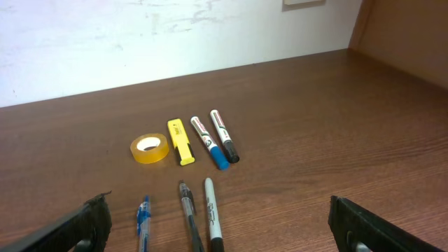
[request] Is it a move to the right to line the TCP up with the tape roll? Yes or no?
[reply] no
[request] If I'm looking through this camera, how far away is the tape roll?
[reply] 14.3 inches
